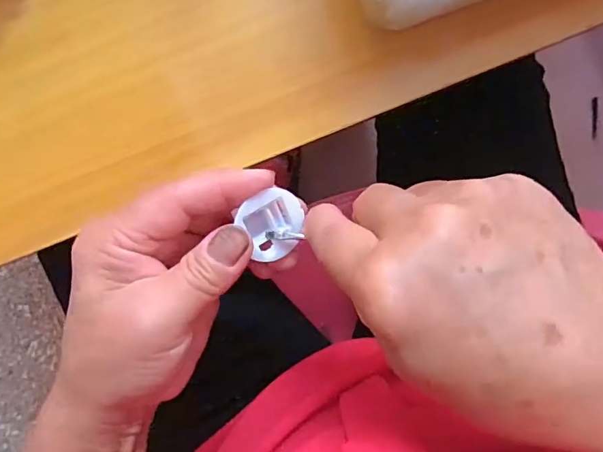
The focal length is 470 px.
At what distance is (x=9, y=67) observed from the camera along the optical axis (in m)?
0.246

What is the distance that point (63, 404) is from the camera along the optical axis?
193 mm

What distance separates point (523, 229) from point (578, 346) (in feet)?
0.119

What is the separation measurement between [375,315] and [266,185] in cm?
8.0

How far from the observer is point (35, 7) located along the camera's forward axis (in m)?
0.244

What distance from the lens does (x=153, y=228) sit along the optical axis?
188mm

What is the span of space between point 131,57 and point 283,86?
3.31 inches

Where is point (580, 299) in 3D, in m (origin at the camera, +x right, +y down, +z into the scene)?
(0.080, 0.021, 0.139)

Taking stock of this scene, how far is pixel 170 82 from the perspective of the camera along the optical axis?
24.8cm

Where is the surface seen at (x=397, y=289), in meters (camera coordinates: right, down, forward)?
(0.028, 0.019, 0.139)

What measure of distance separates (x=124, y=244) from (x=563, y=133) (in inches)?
32.53

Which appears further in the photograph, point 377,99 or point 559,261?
point 377,99

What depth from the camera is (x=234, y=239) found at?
18.7cm

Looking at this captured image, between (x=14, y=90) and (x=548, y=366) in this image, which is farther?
(x=14, y=90)

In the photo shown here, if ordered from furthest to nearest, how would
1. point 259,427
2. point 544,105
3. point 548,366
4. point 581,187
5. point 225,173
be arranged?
point 581,187
point 544,105
point 259,427
point 225,173
point 548,366

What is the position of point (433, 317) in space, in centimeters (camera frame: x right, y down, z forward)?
(3.8, 2.6, 13.7)

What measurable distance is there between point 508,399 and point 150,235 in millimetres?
139

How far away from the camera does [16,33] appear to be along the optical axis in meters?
0.244

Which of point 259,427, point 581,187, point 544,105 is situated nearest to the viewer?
point 259,427

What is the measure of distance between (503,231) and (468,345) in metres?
0.037

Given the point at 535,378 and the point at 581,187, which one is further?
the point at 581,187

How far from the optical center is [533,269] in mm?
141

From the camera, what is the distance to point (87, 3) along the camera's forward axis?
0.246 meters
